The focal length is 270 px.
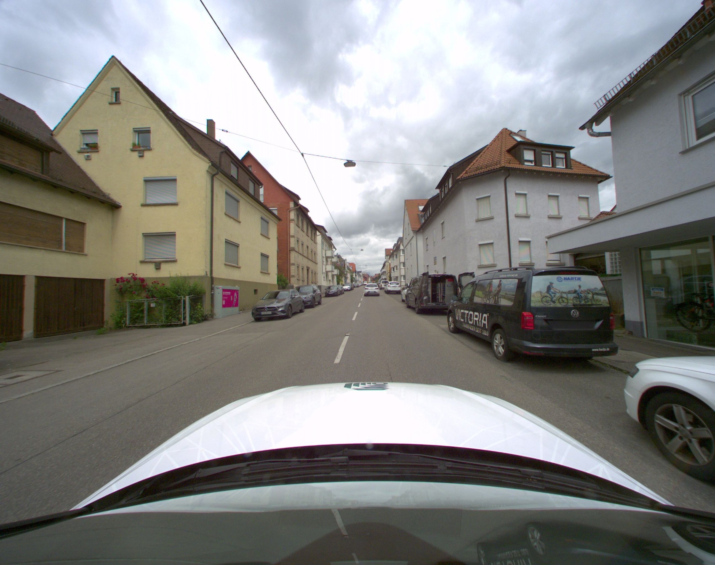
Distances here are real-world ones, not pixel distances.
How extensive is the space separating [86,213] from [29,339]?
580 centimetres

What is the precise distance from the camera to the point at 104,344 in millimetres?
8422

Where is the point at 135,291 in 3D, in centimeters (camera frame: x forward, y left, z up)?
(1335, 1134, -50)

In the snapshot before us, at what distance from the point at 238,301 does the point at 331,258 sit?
145ft

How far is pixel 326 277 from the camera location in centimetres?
5387

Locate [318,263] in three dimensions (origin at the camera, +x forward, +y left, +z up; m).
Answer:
(47.45, 7.74, 3.09)

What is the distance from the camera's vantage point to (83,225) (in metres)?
12.4

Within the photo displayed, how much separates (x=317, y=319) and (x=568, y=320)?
29.9ft

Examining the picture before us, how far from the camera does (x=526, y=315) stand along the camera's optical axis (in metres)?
4.72

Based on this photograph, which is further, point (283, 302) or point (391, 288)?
point (391, 288)

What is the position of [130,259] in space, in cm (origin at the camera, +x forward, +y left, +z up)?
(1366, 1186, 110)

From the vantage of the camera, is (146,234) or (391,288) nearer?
(146,234)

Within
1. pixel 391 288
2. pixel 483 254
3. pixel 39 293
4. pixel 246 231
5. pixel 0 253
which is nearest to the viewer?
pixel 0 253

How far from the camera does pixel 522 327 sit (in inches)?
184

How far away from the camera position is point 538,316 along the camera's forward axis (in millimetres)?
4631

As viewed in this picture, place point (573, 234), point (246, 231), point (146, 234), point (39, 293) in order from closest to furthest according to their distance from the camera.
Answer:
point (573, 234) → point (39, 293) → point (146, 234) → point (246, 231)

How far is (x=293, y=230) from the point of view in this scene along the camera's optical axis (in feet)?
98.2

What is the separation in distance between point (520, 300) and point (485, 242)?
1334 centimetres

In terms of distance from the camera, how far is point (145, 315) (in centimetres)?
1316

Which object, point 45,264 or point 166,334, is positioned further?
point 45,264

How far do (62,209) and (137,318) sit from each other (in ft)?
17.8

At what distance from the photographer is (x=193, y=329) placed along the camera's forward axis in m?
11.0

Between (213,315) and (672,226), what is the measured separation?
16.0 m
